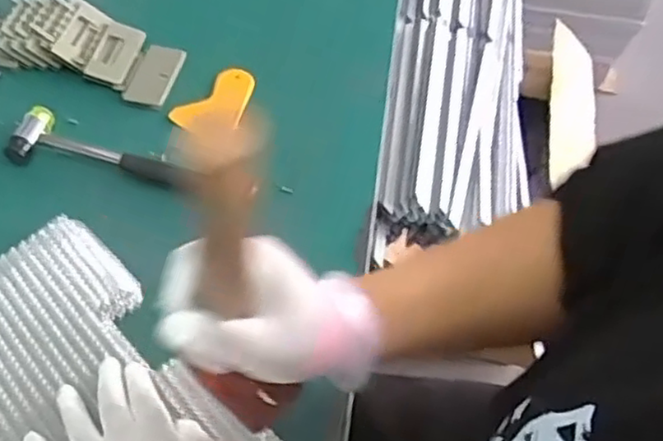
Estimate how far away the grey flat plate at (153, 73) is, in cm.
68.6
